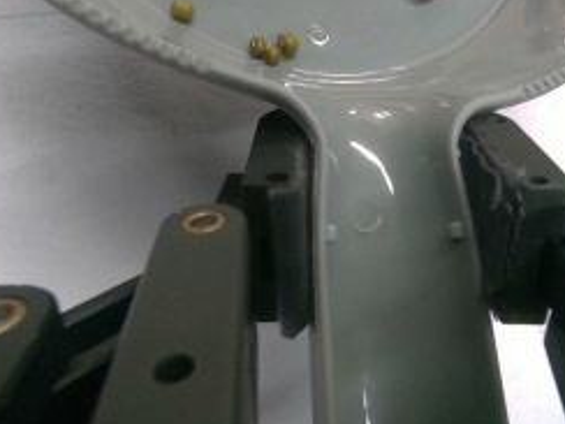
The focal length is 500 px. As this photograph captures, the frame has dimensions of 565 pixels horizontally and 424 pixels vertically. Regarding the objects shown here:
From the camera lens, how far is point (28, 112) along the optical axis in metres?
0.138

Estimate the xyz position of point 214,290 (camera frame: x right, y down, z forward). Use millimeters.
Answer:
(-8, 10, 64)

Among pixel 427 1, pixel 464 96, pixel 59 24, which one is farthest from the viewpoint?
pixel 59 24

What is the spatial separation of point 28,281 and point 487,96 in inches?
4.29

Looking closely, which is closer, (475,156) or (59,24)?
(475,156)

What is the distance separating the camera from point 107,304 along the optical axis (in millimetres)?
75

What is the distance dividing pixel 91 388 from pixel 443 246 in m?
0.057

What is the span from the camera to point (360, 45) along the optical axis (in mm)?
116

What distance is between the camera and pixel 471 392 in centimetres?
7.5

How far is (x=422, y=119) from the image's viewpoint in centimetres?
9.4

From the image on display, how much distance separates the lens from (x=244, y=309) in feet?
0.204

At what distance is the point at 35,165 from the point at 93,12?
6.4cm

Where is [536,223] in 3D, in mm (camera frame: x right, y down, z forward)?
(39, 2, 73)

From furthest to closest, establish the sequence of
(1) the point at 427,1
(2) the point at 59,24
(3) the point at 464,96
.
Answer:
(2) the point at 59,24
(1) the point at 427,1
(3) the point at 464,96

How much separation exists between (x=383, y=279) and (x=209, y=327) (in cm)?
3.6

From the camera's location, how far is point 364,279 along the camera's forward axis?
0.084 meters

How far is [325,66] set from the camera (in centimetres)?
11.4

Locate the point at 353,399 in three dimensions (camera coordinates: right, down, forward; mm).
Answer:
(11, 29, 77)

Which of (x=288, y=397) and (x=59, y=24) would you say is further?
(x=59, y=24)

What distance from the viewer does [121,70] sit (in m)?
0.148

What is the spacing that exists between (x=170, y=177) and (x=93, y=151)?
2.0 cm

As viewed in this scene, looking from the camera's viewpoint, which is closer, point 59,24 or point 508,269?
point 508,269
